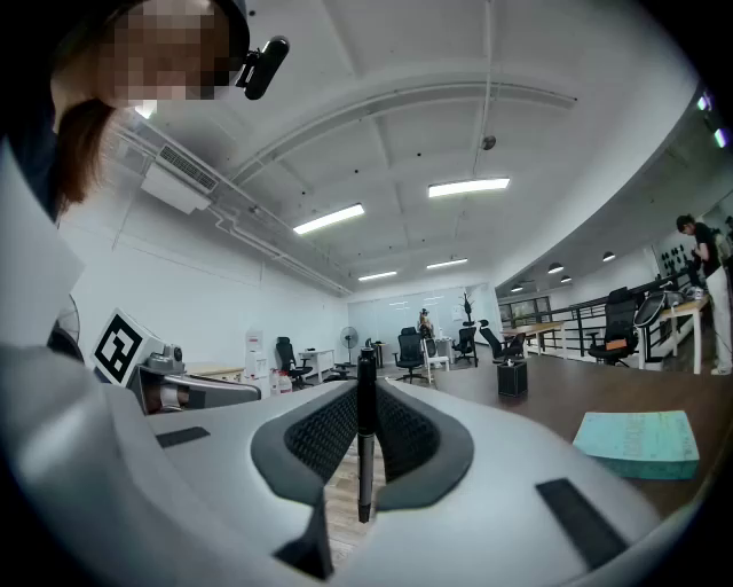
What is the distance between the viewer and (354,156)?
7.193 ft

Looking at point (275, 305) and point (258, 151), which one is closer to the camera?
point (258, 151)

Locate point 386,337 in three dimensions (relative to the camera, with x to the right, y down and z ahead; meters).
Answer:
(0.604, 1.420, 5.492)

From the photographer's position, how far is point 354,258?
18.777 ft

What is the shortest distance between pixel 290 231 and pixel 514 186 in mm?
4929

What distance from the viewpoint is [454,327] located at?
5.016m

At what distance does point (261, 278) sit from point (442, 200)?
4076 millimetres

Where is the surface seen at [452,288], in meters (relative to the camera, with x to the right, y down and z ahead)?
(2.738, -0.179, 5.239)

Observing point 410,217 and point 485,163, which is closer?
point 485,163

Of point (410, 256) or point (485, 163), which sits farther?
point (410, 256)

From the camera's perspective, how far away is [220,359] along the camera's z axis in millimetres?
2110

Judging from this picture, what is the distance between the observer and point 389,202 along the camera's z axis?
3.265 m

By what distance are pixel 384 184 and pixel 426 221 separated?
5.503 feet

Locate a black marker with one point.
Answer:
[364,441]

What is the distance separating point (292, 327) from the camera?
12.465ft

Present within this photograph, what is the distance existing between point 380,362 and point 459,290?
11.106 feet

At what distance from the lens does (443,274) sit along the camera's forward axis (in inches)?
212.85

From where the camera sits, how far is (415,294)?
5518mm
